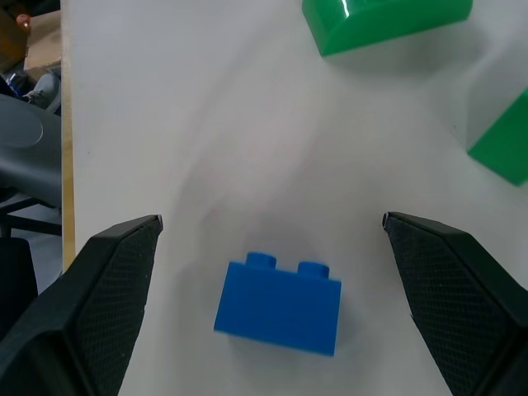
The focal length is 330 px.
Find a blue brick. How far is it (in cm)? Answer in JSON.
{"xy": [279, 307], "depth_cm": 8.8}
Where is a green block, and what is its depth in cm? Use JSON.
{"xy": [343, 25], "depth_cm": 12.6}
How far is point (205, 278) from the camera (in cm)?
11.3
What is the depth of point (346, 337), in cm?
9.6
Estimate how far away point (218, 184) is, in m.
0.129
